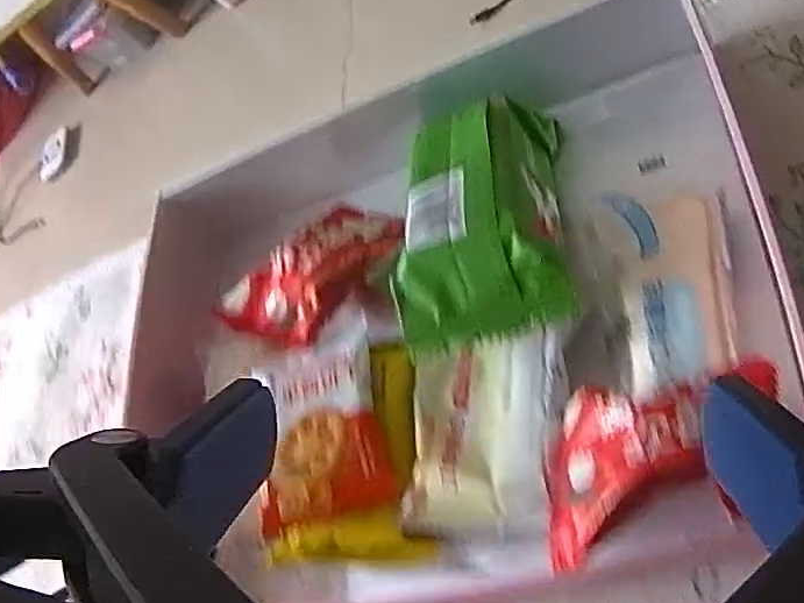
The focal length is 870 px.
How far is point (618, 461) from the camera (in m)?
0.21
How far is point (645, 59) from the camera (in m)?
0.33
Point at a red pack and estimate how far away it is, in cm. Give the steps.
Position in the image: (279, 302)
Edge pixels: (251, 335), (373, 213)
Size in the image = sqrt((373 - 251)^2 + (335 - 213)^2) = 173 px
Real size: about 6.9 cm
Depth = focal length * real size / size in the image = 870 * 6.9 / 173 = 34.7 cm
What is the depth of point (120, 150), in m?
1.17
